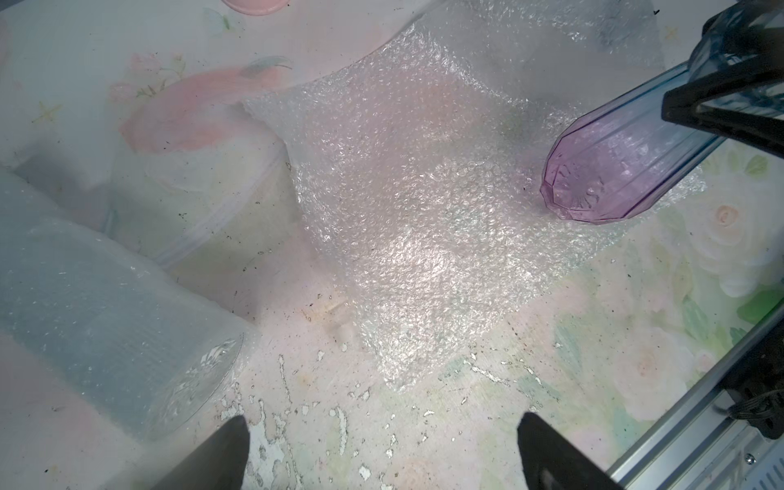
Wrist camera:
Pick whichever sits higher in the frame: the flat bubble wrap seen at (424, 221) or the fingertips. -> the flat bubble wrap seen at (424, 221)
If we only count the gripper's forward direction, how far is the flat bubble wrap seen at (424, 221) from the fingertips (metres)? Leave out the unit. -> 0.21
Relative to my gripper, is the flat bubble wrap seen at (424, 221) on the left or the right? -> right
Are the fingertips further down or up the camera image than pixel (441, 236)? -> down
